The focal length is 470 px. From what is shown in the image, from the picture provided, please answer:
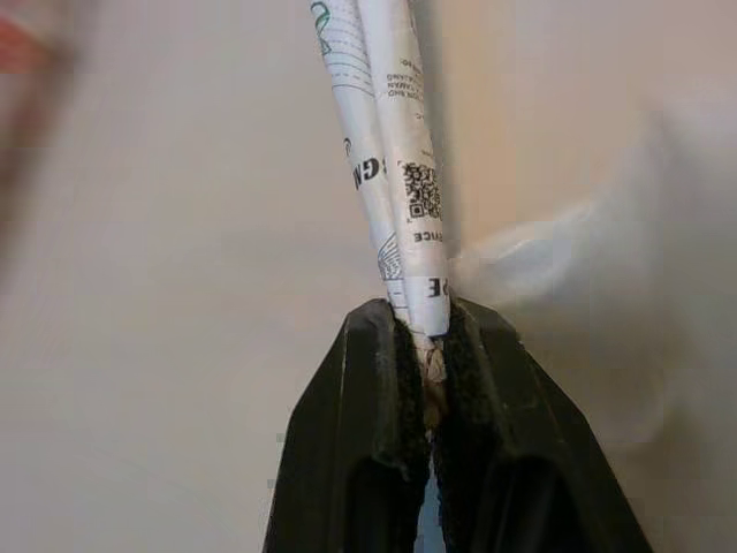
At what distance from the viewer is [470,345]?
0.238 ft

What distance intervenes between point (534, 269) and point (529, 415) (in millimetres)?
38

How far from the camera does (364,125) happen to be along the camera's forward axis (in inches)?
3.72

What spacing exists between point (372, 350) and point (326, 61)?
6.4 cm

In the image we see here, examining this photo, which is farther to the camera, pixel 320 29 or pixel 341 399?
pixel 320 29

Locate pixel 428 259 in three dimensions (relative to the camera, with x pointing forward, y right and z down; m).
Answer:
(0.084, 0.011, -0.002)

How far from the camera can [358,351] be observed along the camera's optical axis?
0.237 feet

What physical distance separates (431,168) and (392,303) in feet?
0.09

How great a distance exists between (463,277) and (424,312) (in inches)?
0.90

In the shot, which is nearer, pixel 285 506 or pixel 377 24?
pixel 285 506

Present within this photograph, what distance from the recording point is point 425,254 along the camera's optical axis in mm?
84

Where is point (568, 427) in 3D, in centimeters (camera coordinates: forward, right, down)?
(6.3, 2.7, 2.1)

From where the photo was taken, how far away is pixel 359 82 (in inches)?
3.80

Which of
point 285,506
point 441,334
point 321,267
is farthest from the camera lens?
point 321,267

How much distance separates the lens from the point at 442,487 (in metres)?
0.08

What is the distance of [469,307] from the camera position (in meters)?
0.08

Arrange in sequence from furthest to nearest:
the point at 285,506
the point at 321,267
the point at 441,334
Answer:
the point at 321,267 → the point at 441,334 → the point at 285,506

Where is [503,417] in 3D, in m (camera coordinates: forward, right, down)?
(0.061, 0.018, 0.019)

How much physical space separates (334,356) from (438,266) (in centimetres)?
2.5

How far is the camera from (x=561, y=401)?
0.07m

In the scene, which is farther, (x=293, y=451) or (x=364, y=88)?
(x=364, y=88)

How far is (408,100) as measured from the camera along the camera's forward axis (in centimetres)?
9.3
